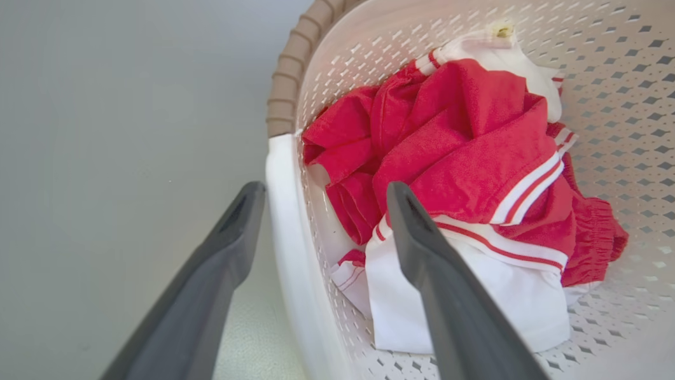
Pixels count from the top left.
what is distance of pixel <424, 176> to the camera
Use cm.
Approximately 18.2 cm.
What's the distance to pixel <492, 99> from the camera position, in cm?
Approximately 18.1 cm.
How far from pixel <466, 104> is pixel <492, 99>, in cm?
Approximately 1.5 cm.
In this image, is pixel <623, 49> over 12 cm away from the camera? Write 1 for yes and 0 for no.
1
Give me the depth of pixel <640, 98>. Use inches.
Approximately 8.4 in.
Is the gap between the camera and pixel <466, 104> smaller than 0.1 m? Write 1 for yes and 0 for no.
0
